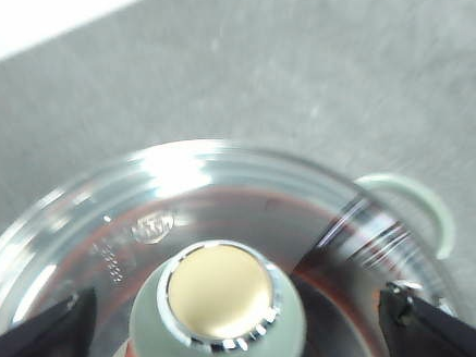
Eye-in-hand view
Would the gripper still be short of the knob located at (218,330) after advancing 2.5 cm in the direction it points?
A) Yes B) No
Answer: A
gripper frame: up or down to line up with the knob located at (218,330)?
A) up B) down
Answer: B
